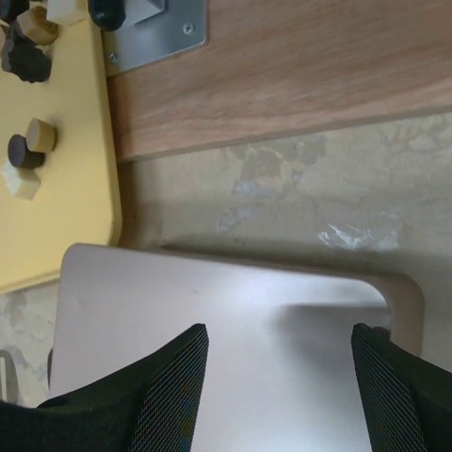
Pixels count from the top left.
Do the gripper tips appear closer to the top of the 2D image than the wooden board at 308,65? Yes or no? No.
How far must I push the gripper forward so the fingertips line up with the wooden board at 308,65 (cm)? The wooden board at 308,65 lies ahead of the gripper tips, along the gripper axis, by 14.6 cm.
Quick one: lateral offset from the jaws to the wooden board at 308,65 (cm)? The left/right gap between the gripper fingers and the wooden board at 308,65 measures 1.6 cm to the right.
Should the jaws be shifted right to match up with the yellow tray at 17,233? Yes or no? No
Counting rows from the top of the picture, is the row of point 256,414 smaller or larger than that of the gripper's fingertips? The row number is larger for point 256,414.
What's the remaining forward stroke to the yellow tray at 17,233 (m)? Moving straight along its axis, the tool tip reaches the level of the yellow tray at 17,233 after 0.181 m.
